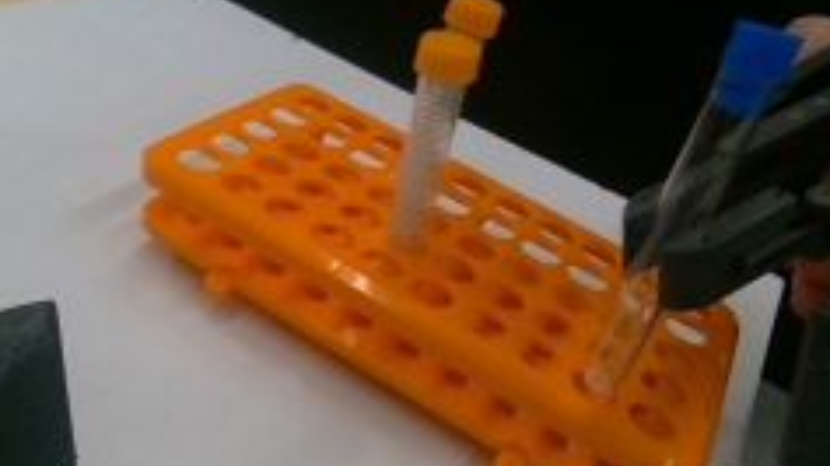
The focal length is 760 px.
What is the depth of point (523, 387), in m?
0.265
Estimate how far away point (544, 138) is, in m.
1.088
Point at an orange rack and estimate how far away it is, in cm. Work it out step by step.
Location: (467, 317)
Edges: (163, 140), (710, 448)
Span in pixels = √((710 - 163)² + (448 - 140)²) = 628 px
True span ≈ 24.1 cm
Distance from the camera = focal length · true span / span in pixels = 760 · 24.1 / 628 = 29.2 cm
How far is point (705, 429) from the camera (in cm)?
26.7
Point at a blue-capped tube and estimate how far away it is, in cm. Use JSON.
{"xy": [761, 47], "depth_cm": 18.6}
